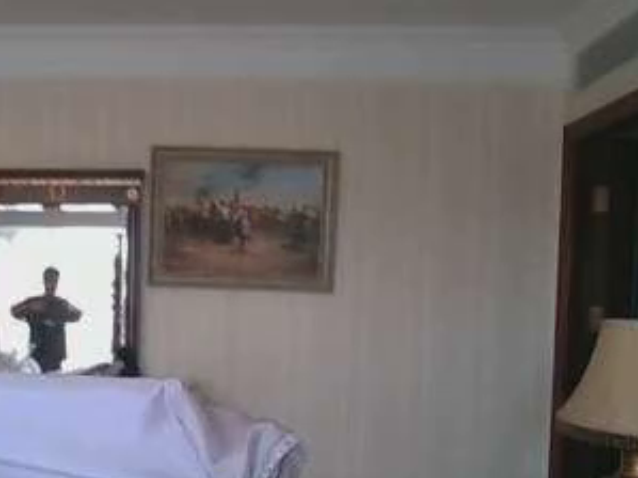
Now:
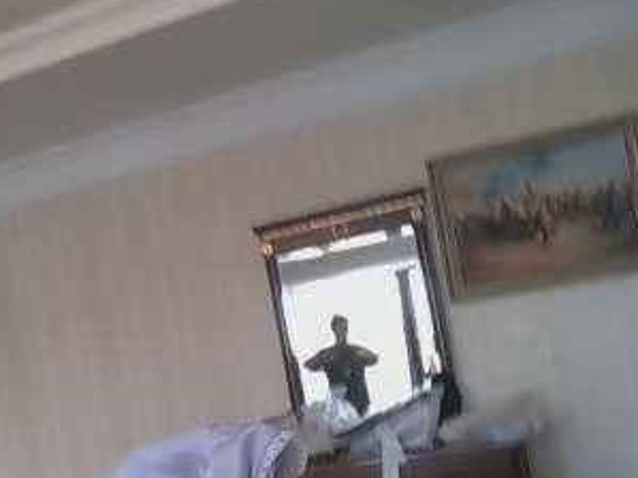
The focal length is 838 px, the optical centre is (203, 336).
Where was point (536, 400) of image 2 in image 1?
[204, 387]
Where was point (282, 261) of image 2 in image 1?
out of view
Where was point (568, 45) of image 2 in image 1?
[295, 75]
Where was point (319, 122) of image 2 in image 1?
[59, 81]
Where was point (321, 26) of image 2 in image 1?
out of view
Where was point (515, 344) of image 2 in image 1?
[196, 334]
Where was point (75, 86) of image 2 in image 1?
out of view
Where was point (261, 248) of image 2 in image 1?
out of view
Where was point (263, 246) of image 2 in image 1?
out of view
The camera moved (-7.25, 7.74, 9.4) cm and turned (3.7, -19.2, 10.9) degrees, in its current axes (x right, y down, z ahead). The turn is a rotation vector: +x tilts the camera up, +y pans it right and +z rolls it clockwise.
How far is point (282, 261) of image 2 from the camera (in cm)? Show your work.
Same point in image 1: out of view, so can't triangulate
Depth by eye ~ 370.3 cm
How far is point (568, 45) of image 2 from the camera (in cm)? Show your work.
Same point in image 1: (295, 75)
Lens distortion: small
Without the rotation = (295, 75) rotated by (-3.7, 19.2, -10.9) degrees = (543, 72)
Disparity in y = 72 - 45 = 27 px
Pixels from centre = 72 - 336 = -264 px
Depth = (focal length * move down - pixels from centre * move ahead) / disparity = (838 * 7.74 - (-264) * 9.4) / 27 = (6486.12 - (-2481.6)) / 27 = 8967.72 / 27 = 332.1 cm
